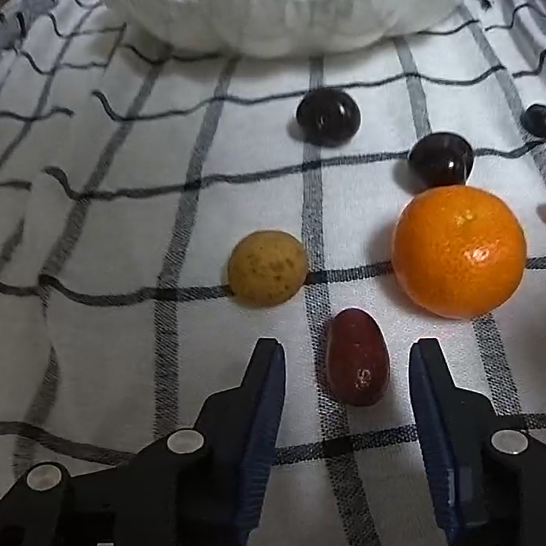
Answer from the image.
[request] Left or right: which direction should I push the red grape at column 356, row 357 to widen its gap from the photo's centre line?
[reply] right
[request] Looking at a transparency of this image from its reverse side, is the red grape at column 356, row 357 to the right or left?
[reply] left
